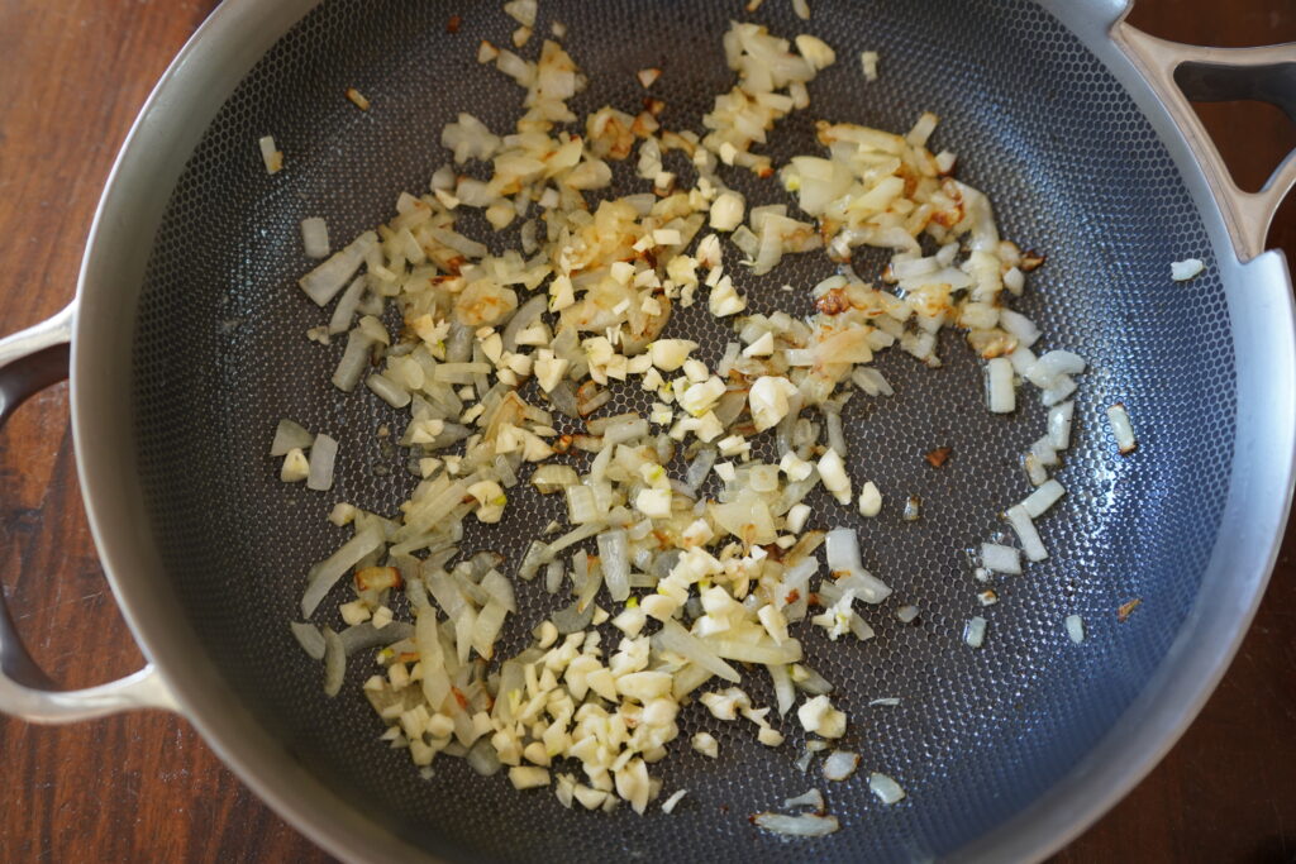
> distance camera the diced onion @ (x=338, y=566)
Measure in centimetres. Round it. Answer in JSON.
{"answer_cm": 31}
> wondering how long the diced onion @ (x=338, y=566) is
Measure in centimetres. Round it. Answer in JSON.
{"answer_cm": 3}
